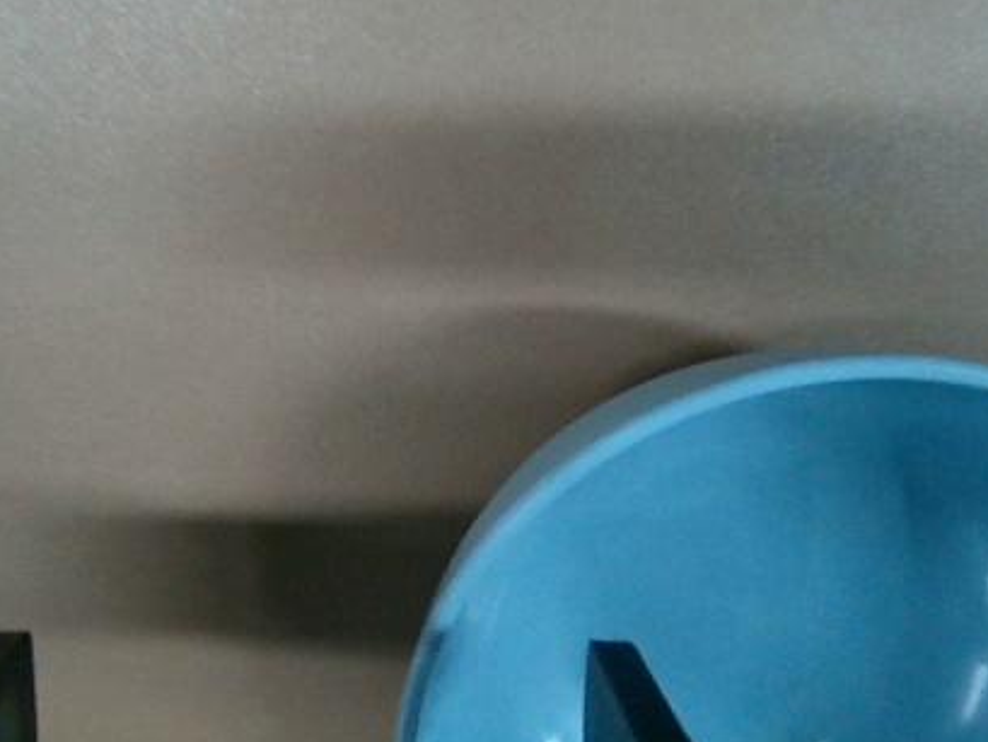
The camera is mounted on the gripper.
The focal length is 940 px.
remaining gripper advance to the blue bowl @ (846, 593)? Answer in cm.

2.7

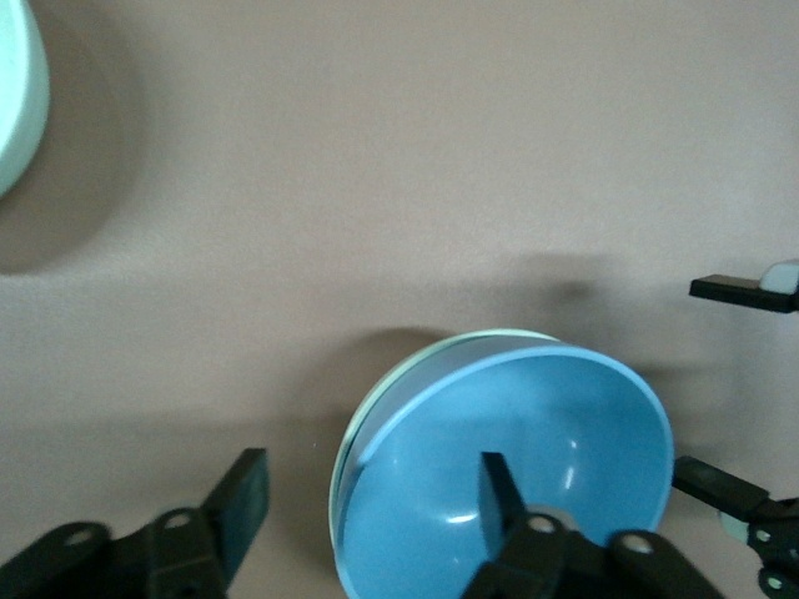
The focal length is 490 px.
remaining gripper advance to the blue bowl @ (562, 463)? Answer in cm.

5.5

